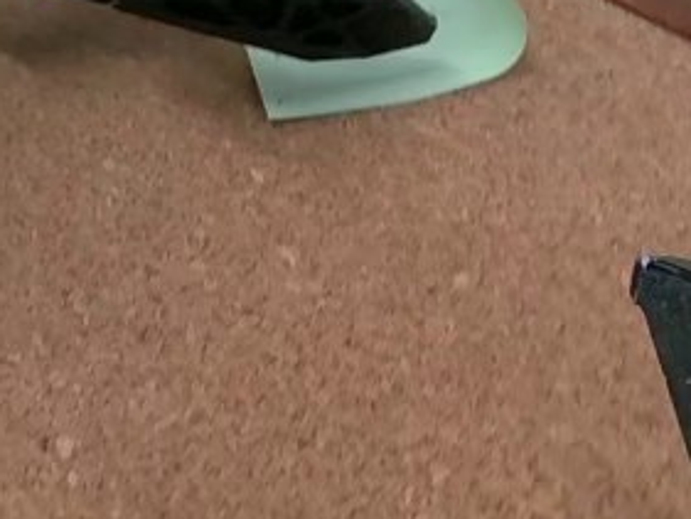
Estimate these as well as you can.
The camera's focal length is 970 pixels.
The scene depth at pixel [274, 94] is 238mm.
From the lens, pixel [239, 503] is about 170mm away.
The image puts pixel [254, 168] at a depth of 223mm.
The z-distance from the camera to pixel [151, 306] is 198mm.
